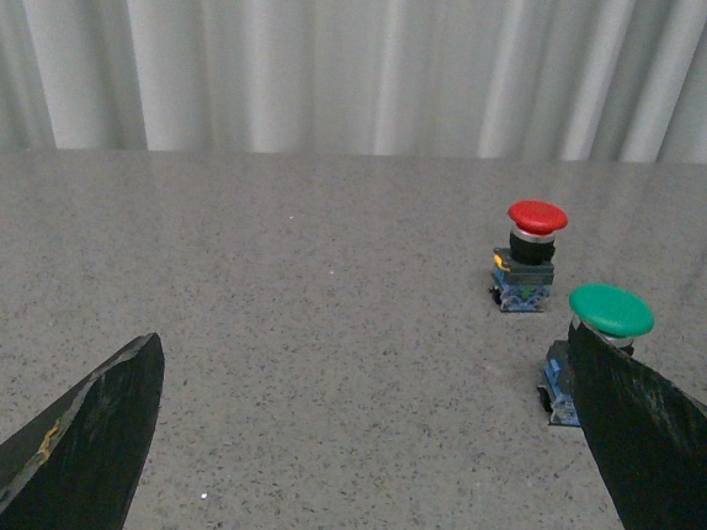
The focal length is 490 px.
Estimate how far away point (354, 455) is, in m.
0.26
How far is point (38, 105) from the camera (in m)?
0.68
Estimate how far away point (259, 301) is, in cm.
37.1
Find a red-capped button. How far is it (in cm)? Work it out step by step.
Position in the image: (538, 218)
Opposite edges: (510, 217), (567, 217)
Apparent size = 567 − 510 = 57 px
Physical size ≈ 3.7 cm
Distance = focal length × physical size ÷ apparent size = 490 × 3.7 ÷ 57 = 31.8 cm
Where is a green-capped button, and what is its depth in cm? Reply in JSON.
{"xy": [615, 311], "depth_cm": 24.2}
